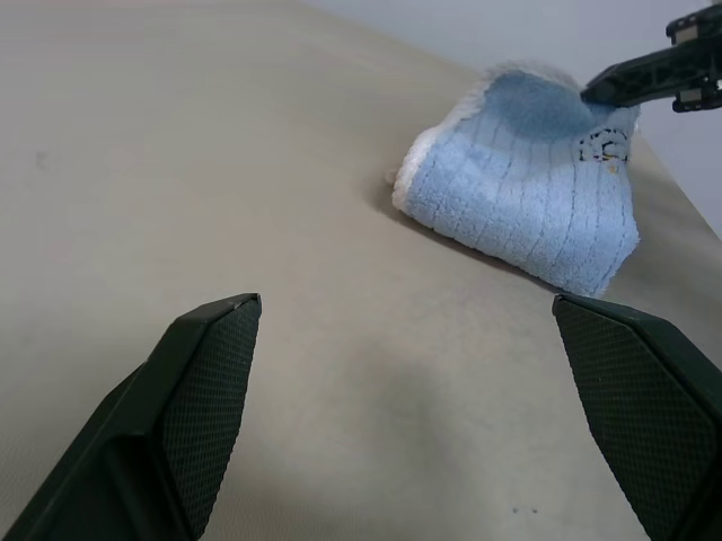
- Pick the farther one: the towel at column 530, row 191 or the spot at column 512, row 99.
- the spot at column 512, row 99
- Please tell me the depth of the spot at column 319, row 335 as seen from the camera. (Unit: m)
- The spot at column 319, row 335 sits about 0.153m away.
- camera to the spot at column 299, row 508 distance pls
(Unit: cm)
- Maybe 10.7cm.
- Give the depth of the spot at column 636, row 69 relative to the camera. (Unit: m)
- About 0.251m from the camera.
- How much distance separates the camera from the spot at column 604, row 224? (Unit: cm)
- Close to 20.5cm.
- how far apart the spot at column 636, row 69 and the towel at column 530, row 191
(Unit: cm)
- roughly 11.4cm
